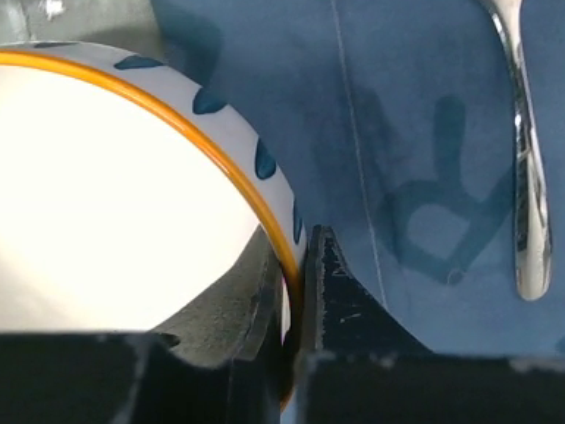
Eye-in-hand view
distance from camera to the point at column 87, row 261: 17.5 centimeters
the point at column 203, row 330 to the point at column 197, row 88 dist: 6.6 centimeters
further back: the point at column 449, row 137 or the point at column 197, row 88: the point at column 449, row 137
